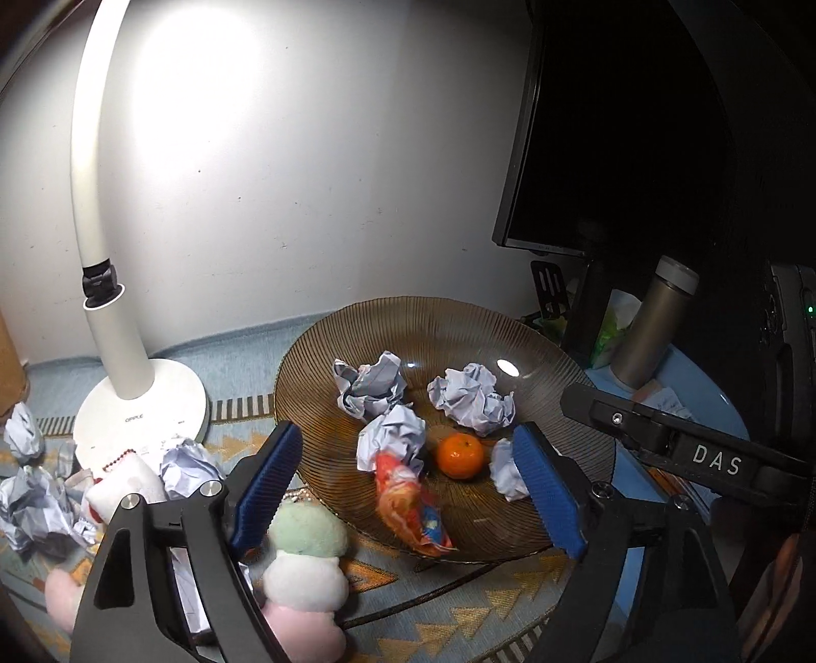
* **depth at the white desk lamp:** 20.9 centimetres
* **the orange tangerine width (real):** 4.0 centimetres
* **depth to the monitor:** 22.7 centimetres
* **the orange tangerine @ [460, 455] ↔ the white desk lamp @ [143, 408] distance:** 28.5 centimetres
